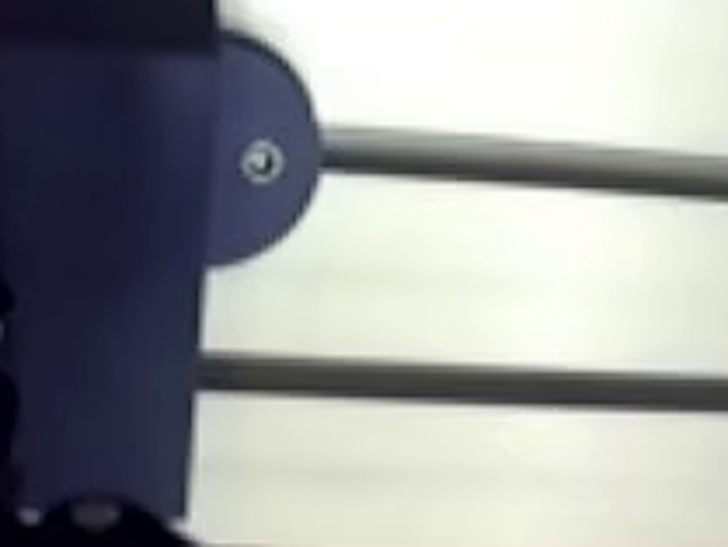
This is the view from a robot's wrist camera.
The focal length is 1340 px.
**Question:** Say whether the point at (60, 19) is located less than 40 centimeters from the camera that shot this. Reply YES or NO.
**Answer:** YES.

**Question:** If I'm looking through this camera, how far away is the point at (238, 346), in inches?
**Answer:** About 10.7 inches.

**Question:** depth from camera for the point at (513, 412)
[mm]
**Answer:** About 286 millimeters.

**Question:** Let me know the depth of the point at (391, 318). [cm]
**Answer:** About 27.2 centimeters.

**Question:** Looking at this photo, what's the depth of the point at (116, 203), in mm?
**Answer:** About 181 millimeters.

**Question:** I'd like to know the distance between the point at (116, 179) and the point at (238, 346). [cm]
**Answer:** About 9.5 centimeters.

